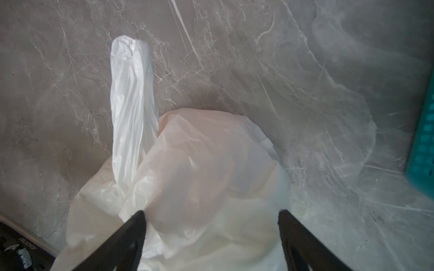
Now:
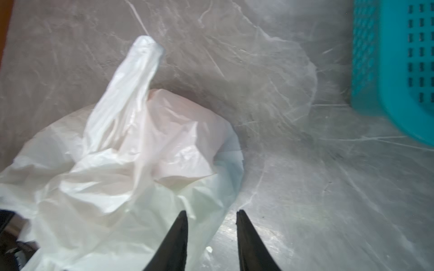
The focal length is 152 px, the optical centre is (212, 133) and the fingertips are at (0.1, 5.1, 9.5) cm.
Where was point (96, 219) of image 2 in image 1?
out of view
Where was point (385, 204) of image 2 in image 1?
[411, 267]
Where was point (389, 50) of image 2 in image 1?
out of view
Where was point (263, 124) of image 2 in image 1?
[310, 173]
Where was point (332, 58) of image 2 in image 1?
[396, 122]
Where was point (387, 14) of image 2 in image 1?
out of view
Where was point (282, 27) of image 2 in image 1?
[350, 75]
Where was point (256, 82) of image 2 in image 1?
[311, 128]
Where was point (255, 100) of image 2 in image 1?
[306, 146]
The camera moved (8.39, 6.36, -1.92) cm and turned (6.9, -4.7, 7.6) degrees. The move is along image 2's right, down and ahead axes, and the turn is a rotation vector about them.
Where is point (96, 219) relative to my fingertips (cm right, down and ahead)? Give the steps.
Same point in image 1: out of view, so can't triangulate
Depth by eye ≈ 10.1 cm
Right of the camera ≈ -7.7 cm
Down from the camera ≈ 5.4 cm
Offset = (right, down, depth) − fingertips = (-7.7, 5.4, 10.1) − (0.1, 5.1, 9.5) = (-7.8, 0.3, 0.6) cm
If I closed now, would that point be between the fingertips? no
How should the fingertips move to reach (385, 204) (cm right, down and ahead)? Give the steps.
Same point in image 1: (411, 267)
Lens distortion: small
Without the rotation = (411, 267) rotated by (-6.9, 4.7, -7.6) degrees = (502, 289)
Shift in x = 502 − 385 = 117 px
Pixels from centre = 502 − 212 = 290 px
Depth = (focal length × move right − pixels from centre × move ahead) / shift = (152 × 8.39 − 290 × (-1.92)) / 117 = (1275.28 − (-556.8)) / 117 = 1832.08 / 117 = 15.7 cm
Right of the camera ≈ 17.8 cm
Down from the camera ≈ 6.8 cm
Offset = (right, down, depth) − fingertips = (17.8, 6.8, 15.7) − (0.1, 5.1, 9.5) = (17.7, 1.7, 6.2) cm
If I closed now, would that point be between the fingertips? no
